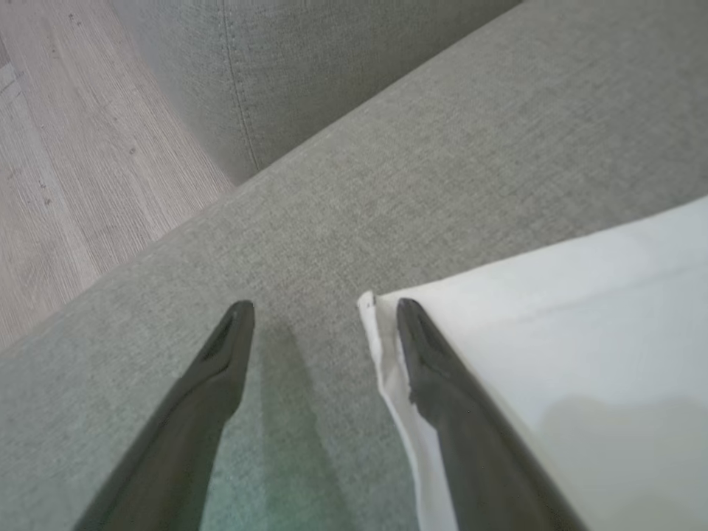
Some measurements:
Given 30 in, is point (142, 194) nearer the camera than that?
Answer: yes
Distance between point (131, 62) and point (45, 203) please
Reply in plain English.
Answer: 11.0 in
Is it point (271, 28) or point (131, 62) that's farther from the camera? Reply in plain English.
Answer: I think point (131, 62).
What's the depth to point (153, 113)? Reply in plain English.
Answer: Point (153, 113) sits about 22.2 in away.
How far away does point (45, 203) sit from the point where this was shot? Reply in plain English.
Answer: Maybe 21.0 in.
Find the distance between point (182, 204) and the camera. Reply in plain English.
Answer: That's 20.6 in.
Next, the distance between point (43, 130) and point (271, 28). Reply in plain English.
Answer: Estimated: 24.3 in.
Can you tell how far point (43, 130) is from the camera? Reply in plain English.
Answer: 22.3 in.
